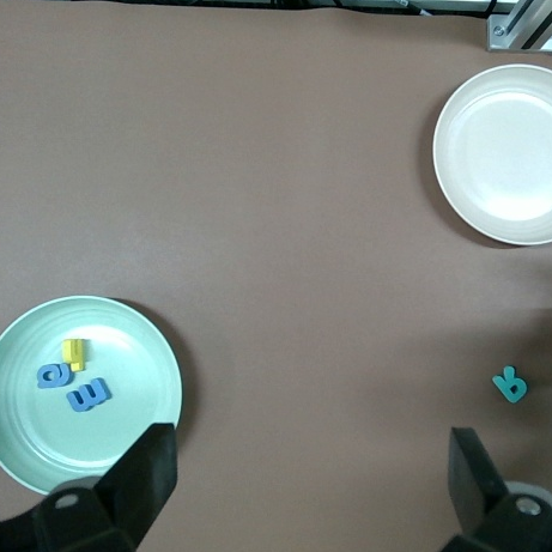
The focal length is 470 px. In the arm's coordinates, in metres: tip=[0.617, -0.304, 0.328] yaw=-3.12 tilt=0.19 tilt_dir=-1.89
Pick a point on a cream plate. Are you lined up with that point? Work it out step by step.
Cream plate: at (521, 211)
Where the gripper would land: (314, 360)
Error right in the picture ≈ 0.230 m
Error up in the picture ≈ 0.158 m
Picture right, in the arm's axes = (cos(yaw), sin(yaw)) = (cos(-3.12), sin(-3.12)) = (-1.000, -0.022)
Picture up, in the arm's axes = (-sin(yaw), cos(yaw)) = (0.022, -1.000)
Move = error right × picture right + error up × picture up = 0.230 × (-1.000, -0.022) + 0.158 × (0.022, -1.000) = (-0.227, -0.163) m
Target = tip + move = (0.617, -0.304) + (-0.227, -0.163) = (0.390, -0.467) m
Length of the move = √((-0.227)² + (-0.163)²) = 0.279 m
Lined up (within 0.02 m)? 0.279 ≥ 0.02, so no
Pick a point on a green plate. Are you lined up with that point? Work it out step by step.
Green plate: at (28, 462)
Where the gripper would land: (314, 360)
Error right in the picture ≈ -0.289 m
Error up in the picture ≈ -0.095 m
Picture right, in the arm's axes = (cos(yaw), sin(yaw)) = (cos(-3.12), sin(-3.12)) = (-1.000, -0.022)
Picture up, in the arm's axes = (-sin(yaw), cos(yaw)) = (0.022, -1.000)
Move = error right × picture right + error up × picture up = -0.289 × (-1.000, -0.022) + (-0.095) × (0.022, -1.000) = (0.287, 0.101) m
Target = tip + move = (0.617, -0.304) + (0.287, 0.101) = (0.904, -0.203) m
Length of the move = √(0.287² + 0.101²) = 0.304 m
Lined up (within 0.02 m)? 0.304 ≥ 0.02, so no
